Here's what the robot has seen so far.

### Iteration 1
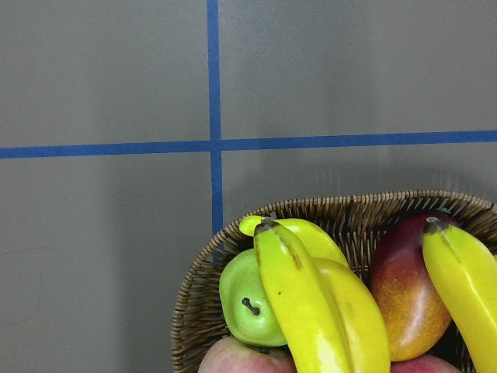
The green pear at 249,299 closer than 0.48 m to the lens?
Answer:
Yes
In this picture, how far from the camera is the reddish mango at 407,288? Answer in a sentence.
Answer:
It's roughly 0.257 m from the lens.

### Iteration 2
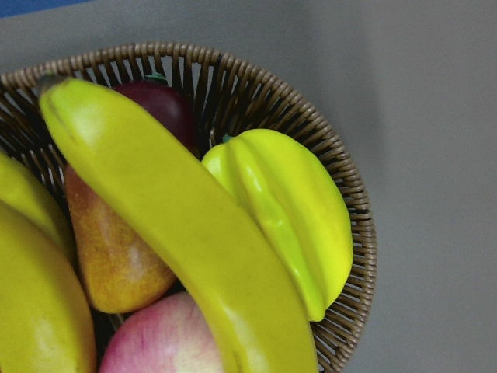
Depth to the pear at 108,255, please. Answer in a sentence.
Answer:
It's about 0.166 m away.

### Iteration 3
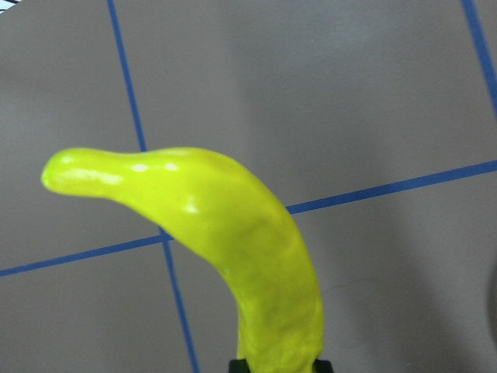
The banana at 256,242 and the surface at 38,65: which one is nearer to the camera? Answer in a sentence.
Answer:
The banana at 256,242 is closest.
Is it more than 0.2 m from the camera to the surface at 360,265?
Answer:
Yes

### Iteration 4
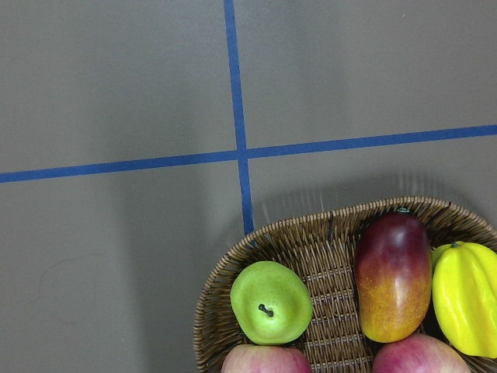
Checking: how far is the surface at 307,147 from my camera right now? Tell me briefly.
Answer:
Somewhere near 0.367 m.
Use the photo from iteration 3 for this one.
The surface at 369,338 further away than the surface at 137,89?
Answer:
No
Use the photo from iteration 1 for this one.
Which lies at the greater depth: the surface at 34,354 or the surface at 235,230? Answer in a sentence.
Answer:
The surface at 34,354 is more distant.
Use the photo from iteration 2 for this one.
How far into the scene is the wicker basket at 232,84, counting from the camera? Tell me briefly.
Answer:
Around 0.187 m.
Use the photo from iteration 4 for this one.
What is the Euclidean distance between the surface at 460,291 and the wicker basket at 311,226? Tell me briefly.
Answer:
About 0.134 m, straight-line.
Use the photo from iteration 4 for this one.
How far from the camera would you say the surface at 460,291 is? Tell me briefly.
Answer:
Looks like 0.299 m.
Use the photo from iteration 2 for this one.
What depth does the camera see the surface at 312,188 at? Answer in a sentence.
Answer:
I'd estimate 0.176 m.
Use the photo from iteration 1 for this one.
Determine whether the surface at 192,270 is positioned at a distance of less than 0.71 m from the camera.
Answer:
Yes
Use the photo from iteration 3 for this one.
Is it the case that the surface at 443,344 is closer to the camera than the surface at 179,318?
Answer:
Yes
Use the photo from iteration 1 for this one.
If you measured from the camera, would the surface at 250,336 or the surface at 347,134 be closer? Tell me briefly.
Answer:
Going with the surface at 250,336.
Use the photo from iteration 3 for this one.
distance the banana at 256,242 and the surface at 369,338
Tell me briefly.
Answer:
~0.333 m
